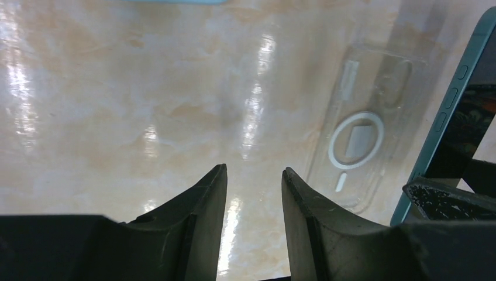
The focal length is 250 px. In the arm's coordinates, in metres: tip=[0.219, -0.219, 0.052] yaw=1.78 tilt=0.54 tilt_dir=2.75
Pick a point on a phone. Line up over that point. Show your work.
Phone: pixel (465, 112)
Spot straight below the gripper: (233, 144)
Gap right in the image: about 0.128 m
Gap up in the image: about 0.032 m
Image right, in the arm's axes = (cos(yaw), sin(yaw)) = (cos(1.78), sin(1.78)) = (-0.208, 0.978)
Image up, in the arm's axes = (-sin(yaw), cos(yaw)) = (-0.978, -0.208)
Move = gap right * image right + gap up * image up = 0.128 * (-0.208, 0.978) + 0.032 * (-0.978, -0.208) = (-0.058, 0.119) m
New position = tip + move = (0.219, -0.219) + (-0.058, 0.119) = (0.161, -0.100) m
Distance to move = sqrt((-0.058)^2 + 0.119^2) = 0.132 m
Lined up before the move (within 0.02 m)? 0.132 >= 0.02, so no
